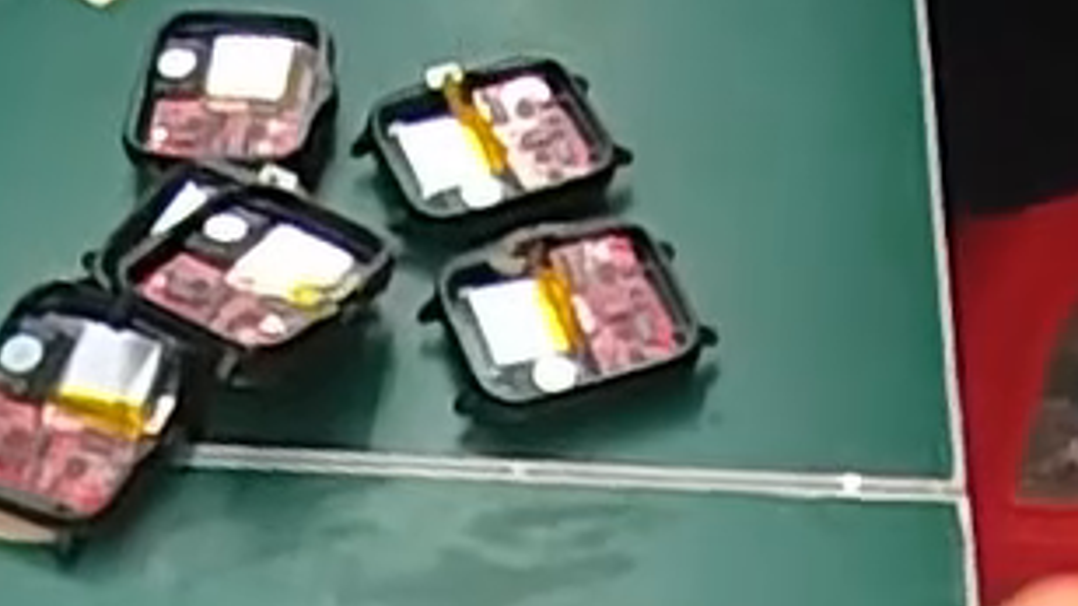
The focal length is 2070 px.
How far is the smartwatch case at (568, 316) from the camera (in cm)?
38.0
